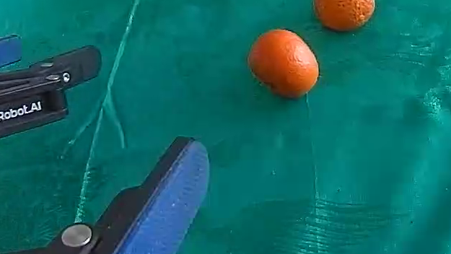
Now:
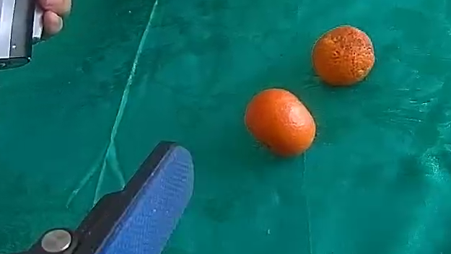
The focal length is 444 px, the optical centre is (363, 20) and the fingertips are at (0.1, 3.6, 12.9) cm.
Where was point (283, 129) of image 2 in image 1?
[288, 67]
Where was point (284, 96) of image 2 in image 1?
[288, 35]
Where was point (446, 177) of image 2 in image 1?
[448, 117]
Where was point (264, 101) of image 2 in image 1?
[268, 41]
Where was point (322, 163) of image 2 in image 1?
[326, 104]
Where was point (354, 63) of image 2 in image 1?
[356, 7]
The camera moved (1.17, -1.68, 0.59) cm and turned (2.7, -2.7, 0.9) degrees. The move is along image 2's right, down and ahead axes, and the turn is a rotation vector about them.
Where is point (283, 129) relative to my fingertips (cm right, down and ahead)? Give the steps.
Match in image 1: (288, 67)
Lens distortion: small
With the camera's turn undone = (288, 67) rotated by (-2.7, 2.7, -0.9) degrees = (310, 89)
Parallax in y = 89 − 129 = -40 px
Pixels from centre = 89 − 20 = 69 px
Depth = (focal length × move down − pixels from centre × move ahead) ÷ parallax = (444 × (-1.68) − 69 × 0.59) ÷ (-40) = (-745.92 − 40.71) ÷ (-40) = -786.63 ÷ (-40) = 19.7 cm
Right of the camera ≈ -3.7 cm
Down from the camera ≈ 5.0 cm
Offset = (right, down, depth) − fingertips = (-3.7, 5.0, 19.7) − (0.1, 3.6, 12.9) = (-3.8, 1.4, 6.8) cm
Between the fingers? no
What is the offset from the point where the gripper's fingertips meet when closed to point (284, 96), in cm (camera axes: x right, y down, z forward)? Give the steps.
Match in image 1: (288, 35)
Lens distortion: small
With the camera's turn undone = (288, 35) rotated by (-2.7, 2.7, -0.9) degrees = (310, 57)
Parallax in y = 57 − 96 = -39 px
Pixels from centre = 57 − 20 = 37 px
Depth = (focal length × move down − pixels from centre × move ahead) ÷ parallax = (444 × (-1.68) − 37 × 0.59) ÷ (-39) = (-745.92 − 21.83) ÷ (-39) = -767.75 ÷ (-39) = 19.7 cm
Right of the camera = (x − centre x) × depth ÷ focal length = (284 − 363) × 19.7 ÷ 444 = -3.5 cm
Down from the camera = (y − centre y) × depth ÷ focal length = (96 − 20) × 19.7 ÷ 444 = 3.4 cm
Offset = (right, down, depth) − fingertips = (-3.5, 3.4, 19.7) − (0.1, 3.6, 12.9) = (-3.6, -0.2, 6.8) cm
Between the fingers? no
